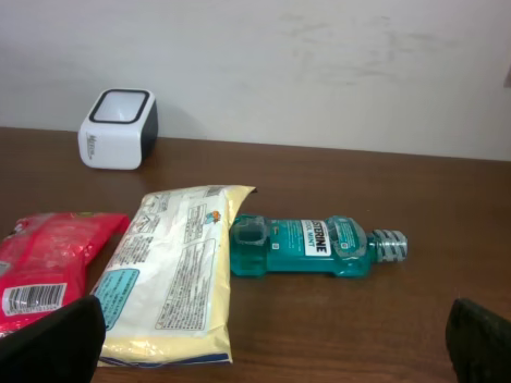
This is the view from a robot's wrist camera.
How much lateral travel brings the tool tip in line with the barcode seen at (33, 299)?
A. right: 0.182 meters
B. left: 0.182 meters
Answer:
B.
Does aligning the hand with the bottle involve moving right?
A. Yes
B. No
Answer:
A.
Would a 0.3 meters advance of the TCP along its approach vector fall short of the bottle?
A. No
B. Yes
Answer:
A.
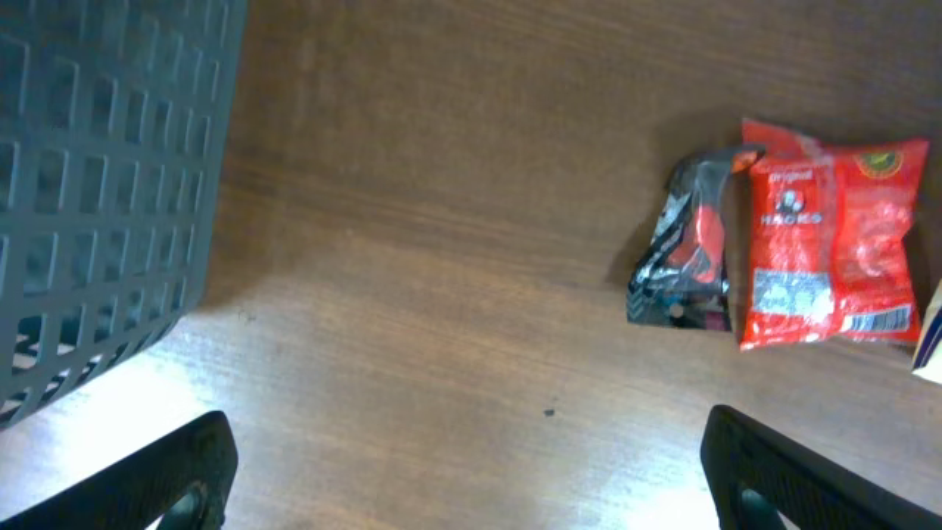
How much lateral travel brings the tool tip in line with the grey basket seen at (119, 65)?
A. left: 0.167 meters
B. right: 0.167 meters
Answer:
A.
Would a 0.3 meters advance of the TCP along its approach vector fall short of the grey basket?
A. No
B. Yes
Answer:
A.
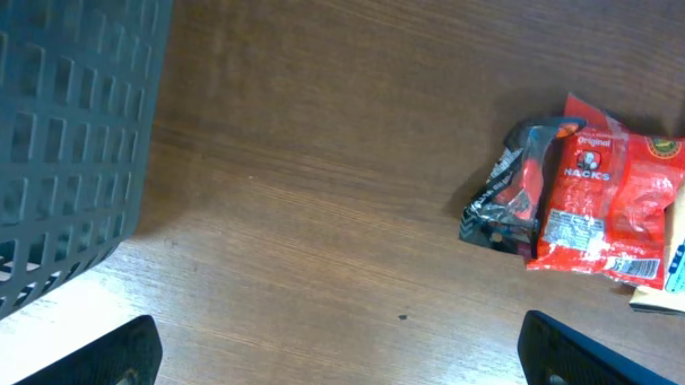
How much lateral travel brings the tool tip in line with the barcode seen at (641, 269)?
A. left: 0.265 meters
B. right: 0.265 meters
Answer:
B.
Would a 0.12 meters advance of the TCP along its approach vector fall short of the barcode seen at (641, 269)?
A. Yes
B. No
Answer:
A.
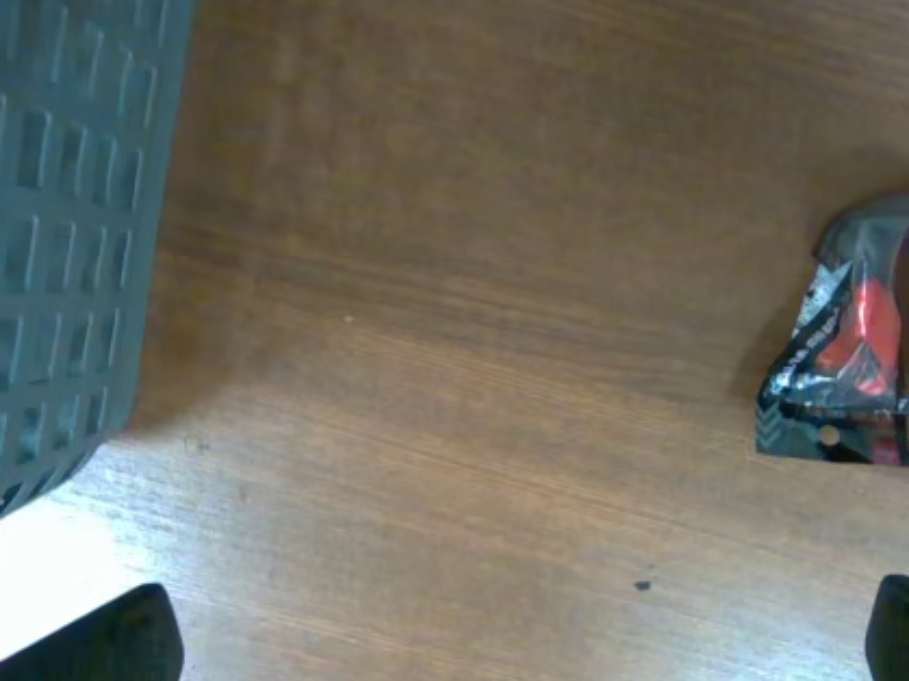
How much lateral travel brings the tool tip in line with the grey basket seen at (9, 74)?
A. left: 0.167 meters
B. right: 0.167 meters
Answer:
A.
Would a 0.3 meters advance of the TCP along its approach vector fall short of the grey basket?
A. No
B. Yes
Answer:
A.
